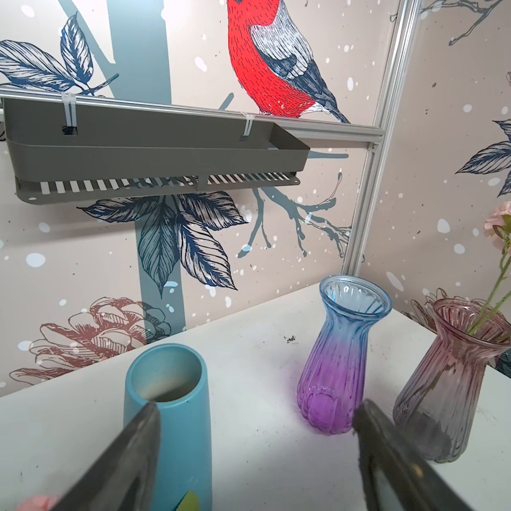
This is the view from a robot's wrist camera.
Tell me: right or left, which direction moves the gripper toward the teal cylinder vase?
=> left
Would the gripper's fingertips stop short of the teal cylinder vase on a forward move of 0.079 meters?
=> Yep
